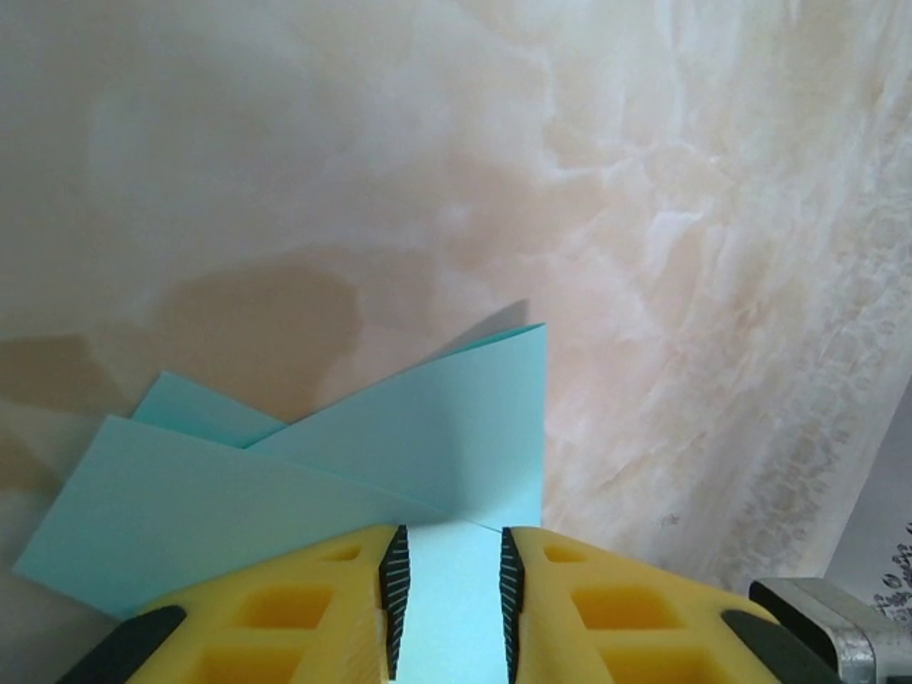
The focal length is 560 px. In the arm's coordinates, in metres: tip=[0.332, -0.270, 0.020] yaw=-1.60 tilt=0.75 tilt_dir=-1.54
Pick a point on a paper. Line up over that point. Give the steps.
Paper: at (426, 428)
Spot straight below the gripper: (433, 536)
Error right in the image ≈ -0.001 m
Error up in the image ≈ 0.022 m
Image right, in the arm's axes = (cos(yaw), sin(yaw)) = (cos(-1.60), sin(-1.60)) = (-0.029, -1.000)
Image up, in the arm's axes = (-sin(yaw), cos(yaw)) = (1.000, -0.029)
Move = error right × image right + error up × image up = -0.001 × (-0.029, -1.000) + 0.022 × (1.000, -0.029) = (0.022, 0.000) m
New position = tip + move = (0.332, -0.270) + (0.022, 0.000) = (0.354, -0.270) m
Distance to move = √(0.022² + 0.000²) = 0.022 m
Lined up before the move (within 0.02 m)? 0.022 ≥ 0.02, so no
